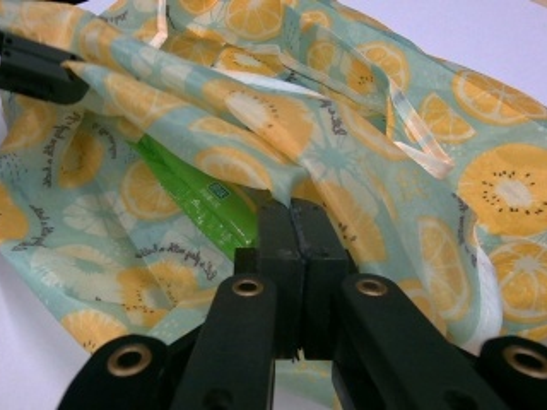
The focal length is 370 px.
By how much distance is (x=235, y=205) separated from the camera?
0.190 m

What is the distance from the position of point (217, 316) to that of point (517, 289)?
0.152 meters

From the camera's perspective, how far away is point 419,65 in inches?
8.42

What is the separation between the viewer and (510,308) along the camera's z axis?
0.533ft

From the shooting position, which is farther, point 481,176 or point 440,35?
point 440,35

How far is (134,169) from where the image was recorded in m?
0.218

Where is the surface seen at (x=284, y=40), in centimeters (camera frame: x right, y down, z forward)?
(0.7, -10.8, 24.2)

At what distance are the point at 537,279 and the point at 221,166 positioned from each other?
0.461ft

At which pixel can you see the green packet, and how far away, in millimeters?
(204, 200), 196 millimeters

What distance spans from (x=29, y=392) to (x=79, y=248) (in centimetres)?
6.9

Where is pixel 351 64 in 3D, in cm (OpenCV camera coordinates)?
(4.5, -8.3, 22.1)

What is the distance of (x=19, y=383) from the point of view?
166mm

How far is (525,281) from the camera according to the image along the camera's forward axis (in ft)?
0.536

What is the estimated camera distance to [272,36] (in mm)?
245

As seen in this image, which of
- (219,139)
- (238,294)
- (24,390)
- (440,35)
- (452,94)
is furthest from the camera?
(440,35)

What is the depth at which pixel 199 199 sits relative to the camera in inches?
7.81

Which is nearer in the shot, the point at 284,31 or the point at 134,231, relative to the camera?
the point at 134,231

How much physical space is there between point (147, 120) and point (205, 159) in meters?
0.037
